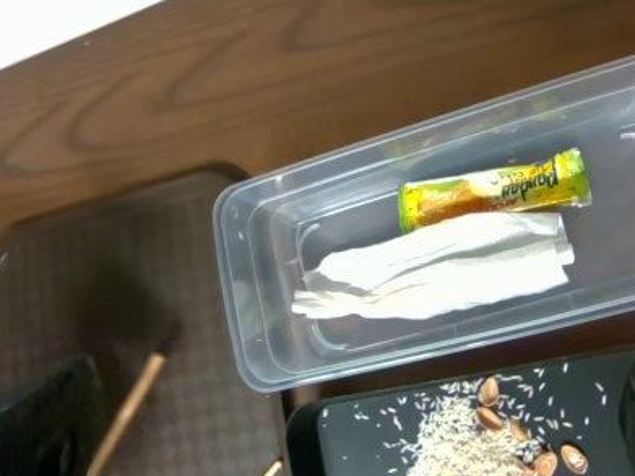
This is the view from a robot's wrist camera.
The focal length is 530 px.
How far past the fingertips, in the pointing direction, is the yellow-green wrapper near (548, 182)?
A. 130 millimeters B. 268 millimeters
B.
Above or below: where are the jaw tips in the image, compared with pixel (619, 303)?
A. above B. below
B.
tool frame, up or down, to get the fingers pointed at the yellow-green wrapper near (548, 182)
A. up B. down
B.
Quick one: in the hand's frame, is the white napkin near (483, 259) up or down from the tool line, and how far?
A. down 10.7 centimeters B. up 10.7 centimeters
A.
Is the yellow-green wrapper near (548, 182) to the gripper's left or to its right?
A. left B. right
B.
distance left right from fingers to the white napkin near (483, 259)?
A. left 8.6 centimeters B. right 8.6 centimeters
B.
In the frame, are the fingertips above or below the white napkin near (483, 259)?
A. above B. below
B.
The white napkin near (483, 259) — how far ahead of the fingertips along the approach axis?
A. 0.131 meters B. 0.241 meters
B.
